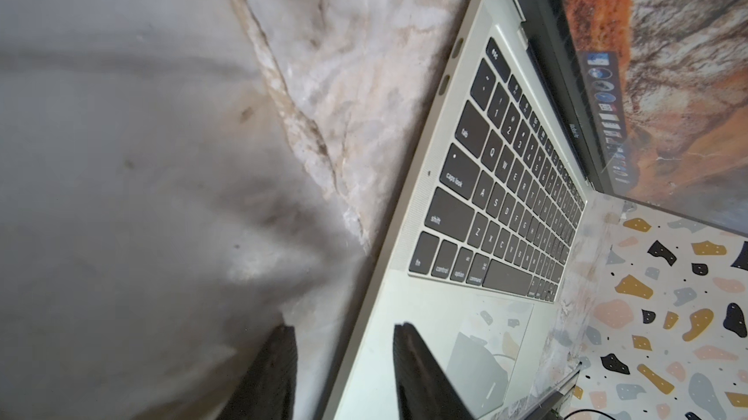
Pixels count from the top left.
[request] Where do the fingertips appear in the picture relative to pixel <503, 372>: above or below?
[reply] Above.
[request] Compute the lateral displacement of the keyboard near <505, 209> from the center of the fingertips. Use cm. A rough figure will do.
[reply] 10 cm to the right.
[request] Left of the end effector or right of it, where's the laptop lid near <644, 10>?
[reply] Right.
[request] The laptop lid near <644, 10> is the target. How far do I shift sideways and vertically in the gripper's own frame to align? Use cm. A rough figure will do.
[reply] 12 cm to the right; 9 cm up.
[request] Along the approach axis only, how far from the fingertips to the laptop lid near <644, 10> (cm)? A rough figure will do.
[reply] About 7 cm.
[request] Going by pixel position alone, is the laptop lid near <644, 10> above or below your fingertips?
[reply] Above.
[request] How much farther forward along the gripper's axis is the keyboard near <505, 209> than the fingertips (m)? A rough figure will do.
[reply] About 0.08 m.
